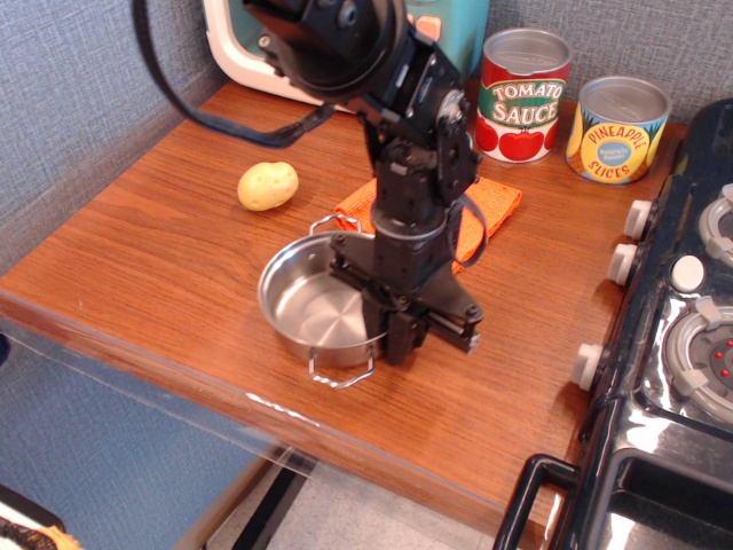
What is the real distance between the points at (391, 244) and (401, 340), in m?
0.062
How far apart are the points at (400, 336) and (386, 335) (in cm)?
2.4
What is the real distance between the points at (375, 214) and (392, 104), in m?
0.089
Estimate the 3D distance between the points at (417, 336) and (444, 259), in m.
0.046
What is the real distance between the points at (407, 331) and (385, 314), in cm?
1.9
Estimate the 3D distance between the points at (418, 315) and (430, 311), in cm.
0.7
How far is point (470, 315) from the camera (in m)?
0.370
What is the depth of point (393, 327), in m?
0.424
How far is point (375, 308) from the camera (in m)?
0.400
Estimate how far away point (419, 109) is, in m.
0.285
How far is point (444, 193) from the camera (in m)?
0.338
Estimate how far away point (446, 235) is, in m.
0.380
